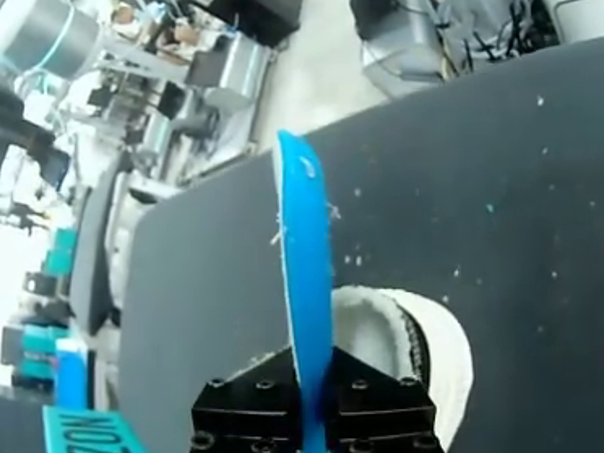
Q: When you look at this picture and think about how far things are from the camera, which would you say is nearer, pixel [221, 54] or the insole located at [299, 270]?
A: The insole located at [299, 270]
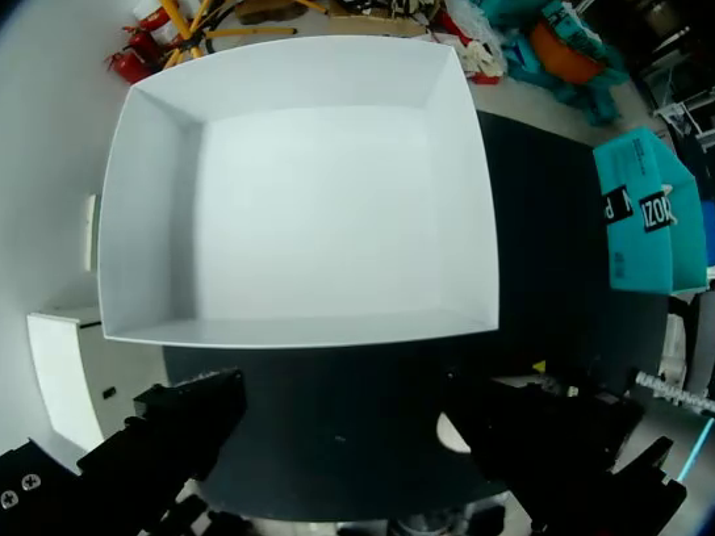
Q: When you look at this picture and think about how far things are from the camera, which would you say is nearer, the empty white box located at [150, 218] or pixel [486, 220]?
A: Pixel [486, 220]
